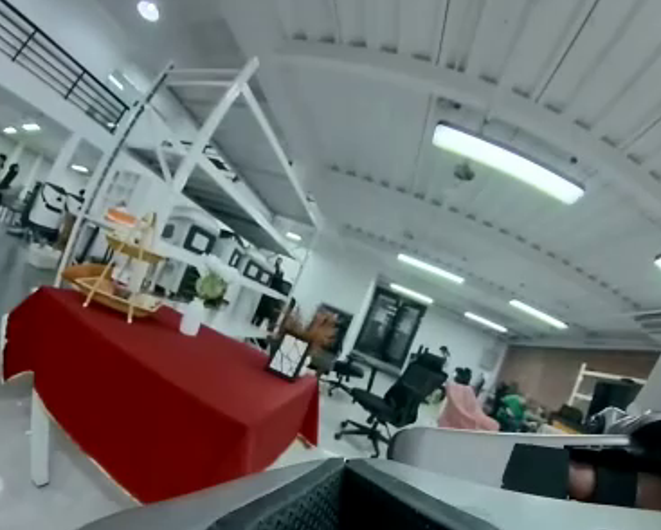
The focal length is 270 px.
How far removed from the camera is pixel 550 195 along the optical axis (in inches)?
87.48

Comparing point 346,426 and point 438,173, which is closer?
point 346,426

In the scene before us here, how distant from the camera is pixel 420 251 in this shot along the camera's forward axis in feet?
15.24

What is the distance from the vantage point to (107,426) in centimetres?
44.6

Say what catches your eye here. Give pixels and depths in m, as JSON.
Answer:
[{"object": "table", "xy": [152, 392], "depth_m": 0.450}, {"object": "vase", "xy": [191, 314], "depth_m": 0.854}]

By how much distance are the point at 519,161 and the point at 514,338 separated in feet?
13.27

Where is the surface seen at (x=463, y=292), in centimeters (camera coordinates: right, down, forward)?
(232.0, 42.2, 445.2)

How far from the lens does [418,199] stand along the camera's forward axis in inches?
138.09

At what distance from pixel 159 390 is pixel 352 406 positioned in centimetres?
315.9

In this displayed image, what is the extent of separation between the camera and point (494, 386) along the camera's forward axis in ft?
13.82

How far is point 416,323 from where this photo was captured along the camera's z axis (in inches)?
172.54

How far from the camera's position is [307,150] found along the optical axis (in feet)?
10.79

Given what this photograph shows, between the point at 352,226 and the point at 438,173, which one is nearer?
the point at 438,173

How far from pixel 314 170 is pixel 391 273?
2136 millimetres

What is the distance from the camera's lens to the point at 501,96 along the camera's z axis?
1.57 meters

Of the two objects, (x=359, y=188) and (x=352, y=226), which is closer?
(x=359, y=188)

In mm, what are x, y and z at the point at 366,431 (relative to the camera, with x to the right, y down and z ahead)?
(325, 1487, 2128)

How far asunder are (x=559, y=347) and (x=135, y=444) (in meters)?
6.16
